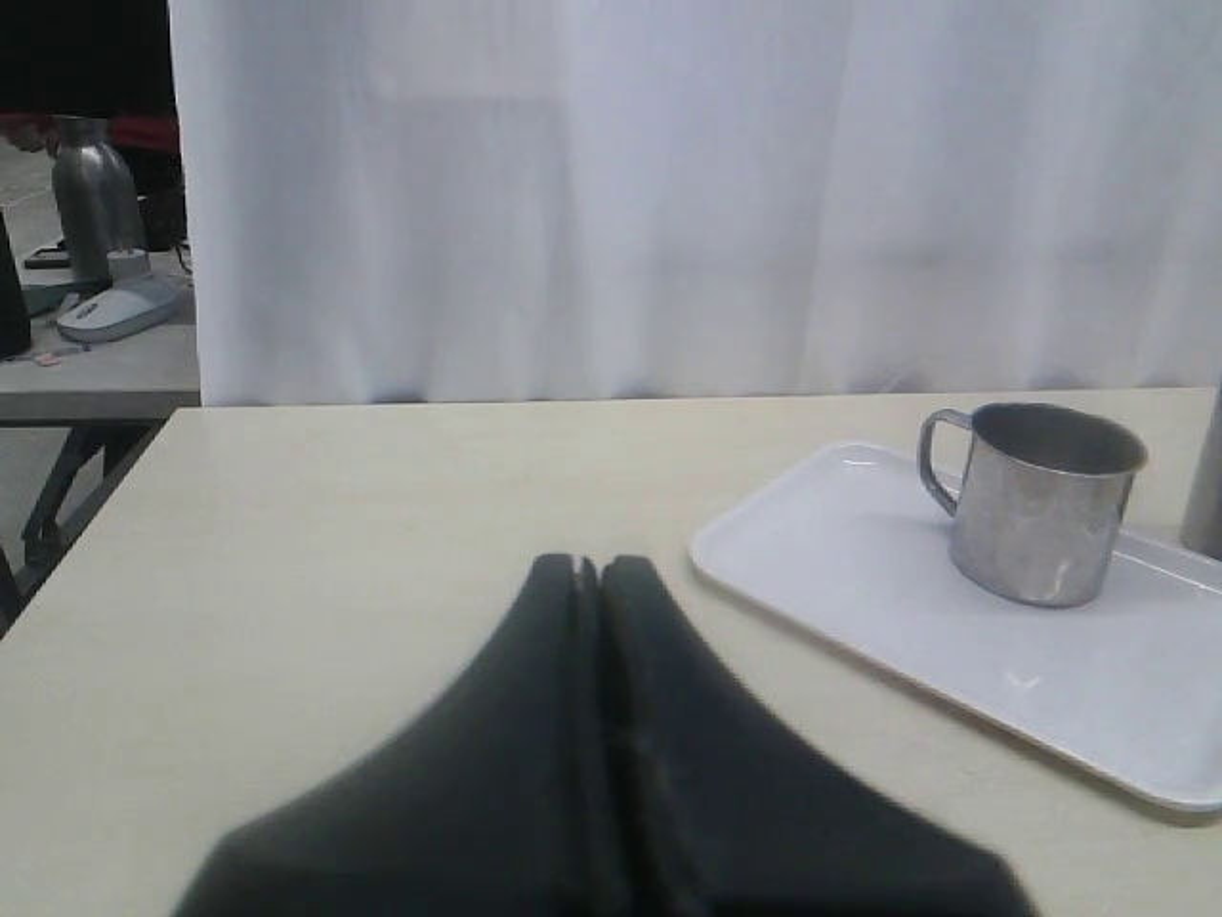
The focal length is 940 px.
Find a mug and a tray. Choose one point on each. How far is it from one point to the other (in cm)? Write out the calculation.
Mug: at (1051, 472), depth ~ 45.4 cm
Tray: at (1110, 682), depth ~ 43.9 cm
Offset across the image ~ 9.8 cm
Depth offset = 45.4 - 43.9 = 1.5 cm
Straight-line distance = sqrt(offset across the image**2 + depth offset**2) = sqrt(9.8**2 + 1.5**2) = 9.9 cm
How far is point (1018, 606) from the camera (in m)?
0.490
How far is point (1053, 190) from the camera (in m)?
0.668
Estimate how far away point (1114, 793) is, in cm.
38.1
